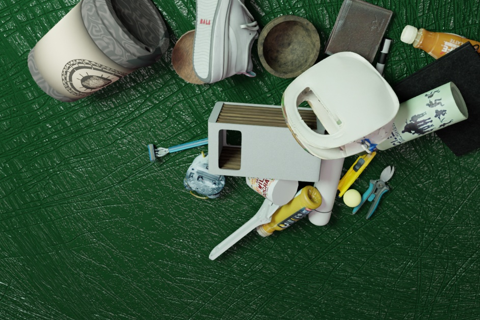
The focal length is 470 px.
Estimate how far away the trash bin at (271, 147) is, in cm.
97.4
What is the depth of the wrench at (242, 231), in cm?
111.2
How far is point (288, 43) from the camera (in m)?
0.883
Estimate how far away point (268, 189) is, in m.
0.990
